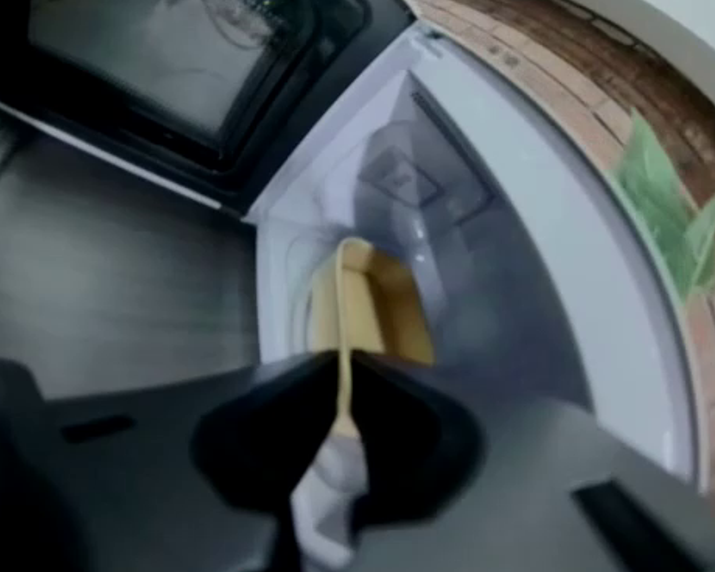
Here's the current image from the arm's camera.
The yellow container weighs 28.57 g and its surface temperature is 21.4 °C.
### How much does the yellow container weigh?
28.57 g

### Calculate the distance from the surface at x=235, y=313 to the surface at x=266, y=196. Measure in cm. Round it.
Around 12 cm.

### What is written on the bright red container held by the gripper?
The container is yellow, not red.

### Depth estimate for the open microwave at x=507, y=265, please. Measure in cm. Round it.
Around 29 cm.

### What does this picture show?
A dark gripper holds a yellow, open container by its rim inside what looks like an open microwave, with green leaves and a brick-like pattern at the right.

### Looking at this photo, would you say the surface at x=266, y=196 is nearer to the camera than the surface at x=182, y=258? True or false?
False.

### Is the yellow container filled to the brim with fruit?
No, it looks empty.

